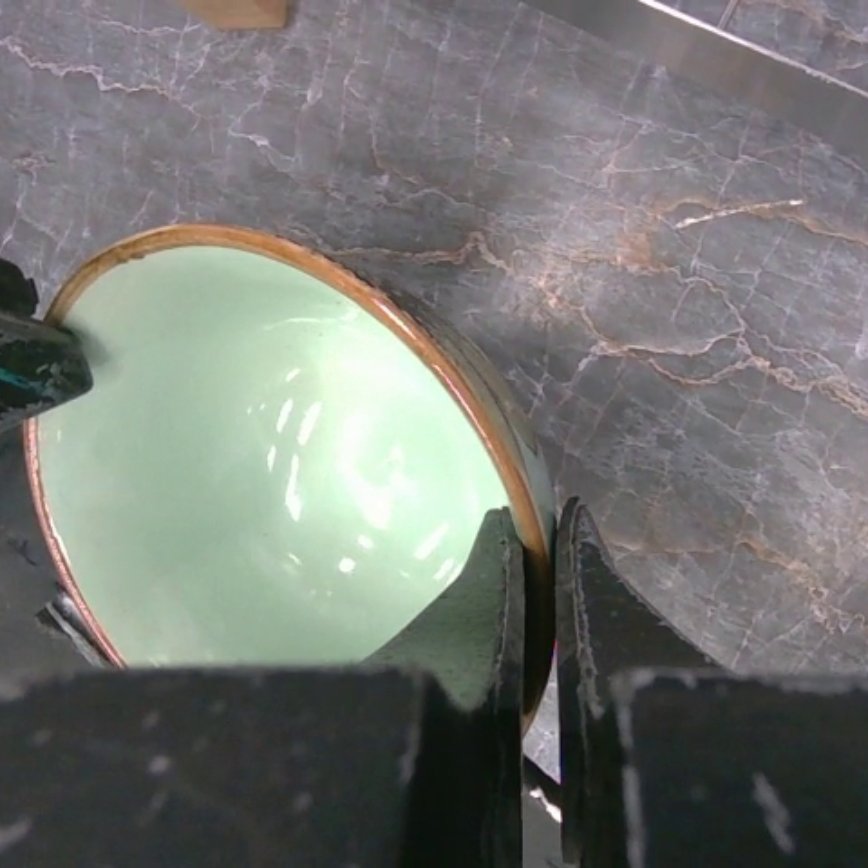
pointing line of jaws within 2 cm of the pale green bowl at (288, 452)
Answer:
no
What is the forward (approach-axis) distance from the jaw tips to the pale green bowl? I need it in centimetres. Roughly is fine.
Answer:
approx. 3 cm
